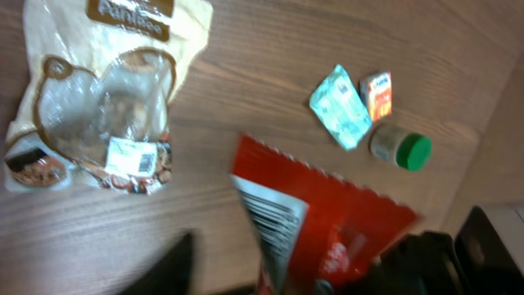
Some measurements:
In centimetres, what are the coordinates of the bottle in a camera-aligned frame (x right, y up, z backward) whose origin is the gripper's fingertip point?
(24.0, 3.7, -36.8)
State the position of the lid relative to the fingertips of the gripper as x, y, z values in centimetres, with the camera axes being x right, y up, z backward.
(26.0, 2.7, -35.8)
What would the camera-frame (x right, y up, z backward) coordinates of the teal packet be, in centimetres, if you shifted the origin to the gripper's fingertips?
(11.7, 9.9, -31.7)
